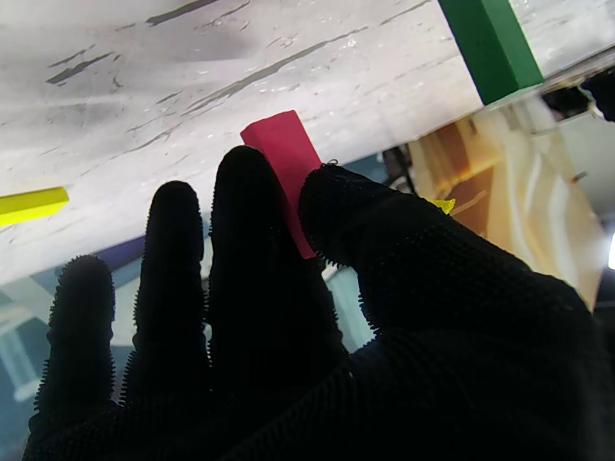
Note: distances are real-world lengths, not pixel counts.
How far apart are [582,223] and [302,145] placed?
2.497 metres

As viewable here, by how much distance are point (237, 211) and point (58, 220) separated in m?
0.152

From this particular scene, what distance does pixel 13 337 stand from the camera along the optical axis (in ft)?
1.471

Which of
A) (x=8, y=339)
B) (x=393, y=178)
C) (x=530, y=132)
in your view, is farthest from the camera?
(x=530, y=132)

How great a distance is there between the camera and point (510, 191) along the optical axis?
165.3cm

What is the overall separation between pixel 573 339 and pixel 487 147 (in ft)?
5.725

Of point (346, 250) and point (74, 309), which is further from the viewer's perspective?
point (74, 309)

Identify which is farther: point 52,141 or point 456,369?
point 52,141

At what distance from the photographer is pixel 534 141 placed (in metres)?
1.977

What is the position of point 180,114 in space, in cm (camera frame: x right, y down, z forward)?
(-4.5, -4.1, 12.0)

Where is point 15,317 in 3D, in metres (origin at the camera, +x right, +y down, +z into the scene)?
(-0.427, 0.128, 0.458)

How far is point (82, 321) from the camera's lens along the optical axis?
105 millimetres

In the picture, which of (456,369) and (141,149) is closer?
(456,369)

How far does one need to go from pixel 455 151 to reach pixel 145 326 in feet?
4.873

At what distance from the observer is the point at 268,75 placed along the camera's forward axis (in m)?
0.121

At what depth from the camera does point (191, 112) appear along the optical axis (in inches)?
4.83

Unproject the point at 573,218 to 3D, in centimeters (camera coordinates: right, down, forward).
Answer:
(138.8, -6.2, 205.2)

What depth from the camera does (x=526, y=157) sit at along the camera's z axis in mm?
1850

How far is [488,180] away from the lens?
154.2 centimetres

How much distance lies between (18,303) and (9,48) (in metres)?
0.573

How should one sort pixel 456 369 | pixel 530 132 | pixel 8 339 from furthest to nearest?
pixel 530 132 > pixel 8 339 > pixel 456 369

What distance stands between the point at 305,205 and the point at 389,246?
26 mm

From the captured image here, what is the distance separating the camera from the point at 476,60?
0.237 feet
